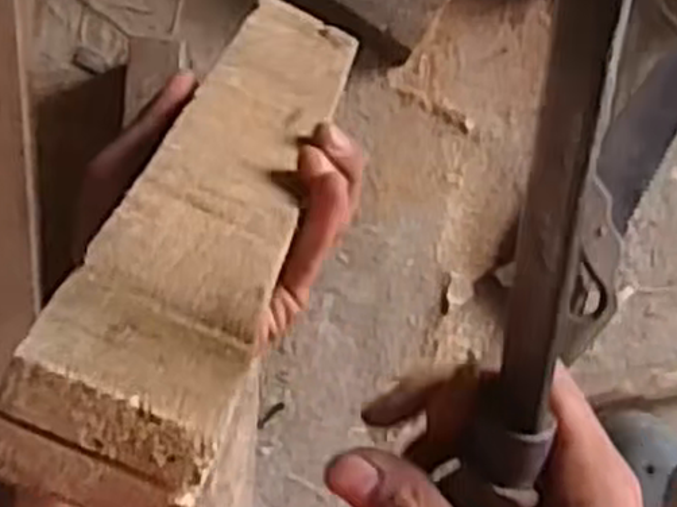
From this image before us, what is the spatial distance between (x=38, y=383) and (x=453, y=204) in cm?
57.0

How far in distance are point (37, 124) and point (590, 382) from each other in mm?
469

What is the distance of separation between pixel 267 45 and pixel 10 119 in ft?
1.002

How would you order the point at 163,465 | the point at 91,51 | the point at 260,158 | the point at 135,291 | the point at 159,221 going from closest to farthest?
1. the point at 163,465
2. the point at 135,291
3. the point at 159,221
4. the point at 260,158
5. the point at 91,51

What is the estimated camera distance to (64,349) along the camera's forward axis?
25.9 cm

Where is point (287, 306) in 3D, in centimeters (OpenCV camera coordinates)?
(-2.0, 2.1, 39.8)

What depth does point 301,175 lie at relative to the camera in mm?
377

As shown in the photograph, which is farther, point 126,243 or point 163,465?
point 126,243

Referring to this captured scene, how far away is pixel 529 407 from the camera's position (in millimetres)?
292

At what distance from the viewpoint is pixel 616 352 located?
2.634ft

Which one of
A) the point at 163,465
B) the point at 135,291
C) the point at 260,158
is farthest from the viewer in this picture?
the point at 260,158

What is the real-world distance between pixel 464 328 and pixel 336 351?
0.341 feet

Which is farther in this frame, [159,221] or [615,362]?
[615,362]

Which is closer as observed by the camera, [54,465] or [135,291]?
[54,465]

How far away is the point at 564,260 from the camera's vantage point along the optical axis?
0.865 ft

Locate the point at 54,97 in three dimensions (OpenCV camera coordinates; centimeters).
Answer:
(-21.2, -11.7, 75.6)

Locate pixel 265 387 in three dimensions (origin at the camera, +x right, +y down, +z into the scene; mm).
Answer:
(-56, 102, 753)

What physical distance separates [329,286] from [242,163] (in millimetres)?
402

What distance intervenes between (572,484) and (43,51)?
594mm

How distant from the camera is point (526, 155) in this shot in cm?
80.5

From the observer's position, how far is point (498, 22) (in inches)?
32.06

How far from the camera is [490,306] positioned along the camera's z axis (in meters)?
0.784

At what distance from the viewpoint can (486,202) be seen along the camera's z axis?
31.39 inches
